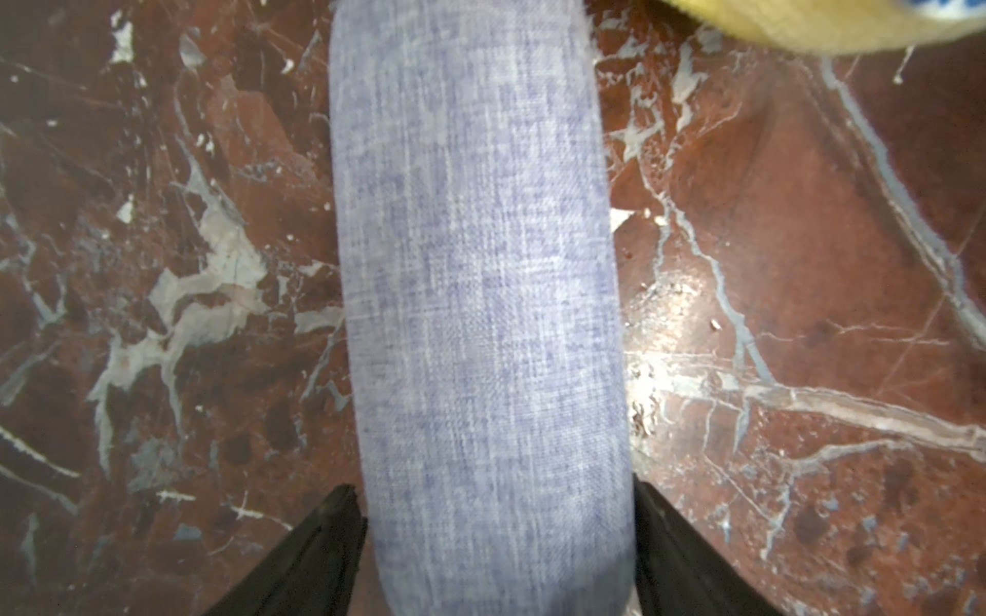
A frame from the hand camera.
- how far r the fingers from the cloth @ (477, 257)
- The gap is 6.5cm.
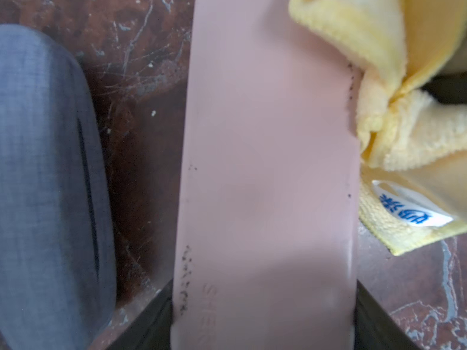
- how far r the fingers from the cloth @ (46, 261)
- The gap is 10.0cm.
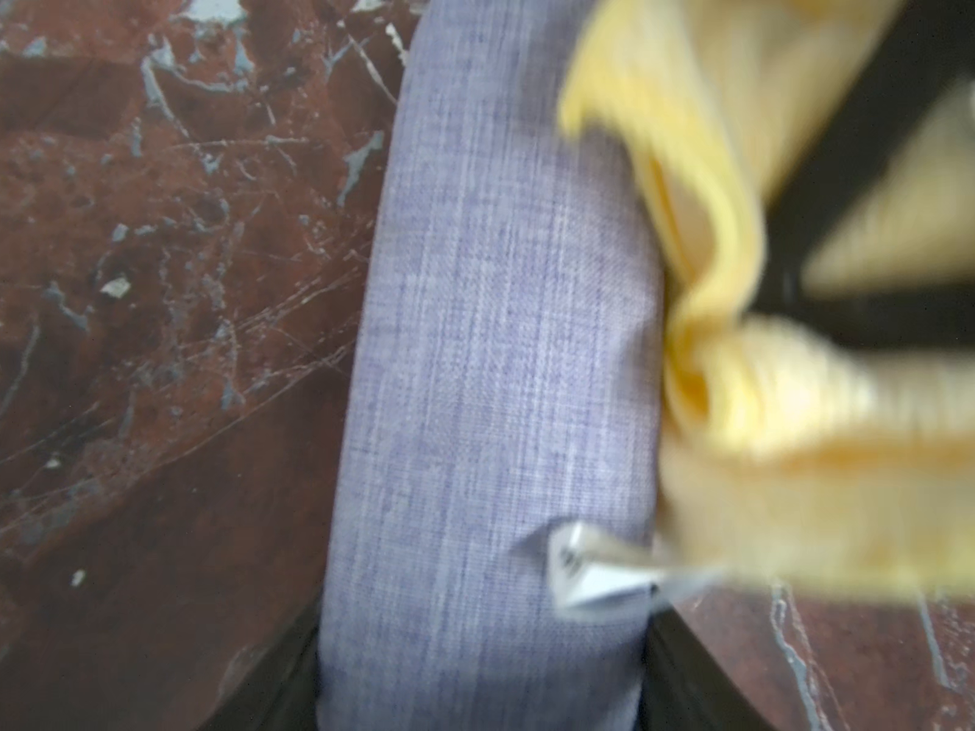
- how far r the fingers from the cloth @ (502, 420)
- The gap is 5.0cm.
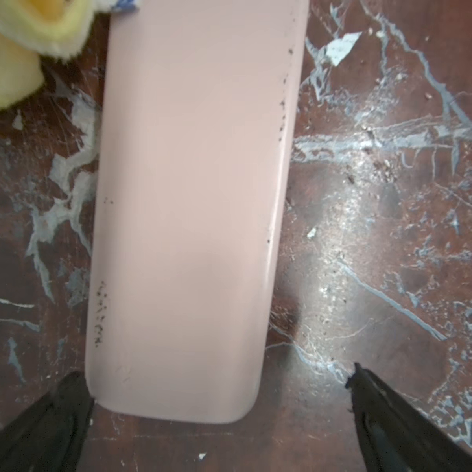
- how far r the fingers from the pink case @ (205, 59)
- The gap is 10.7cm.
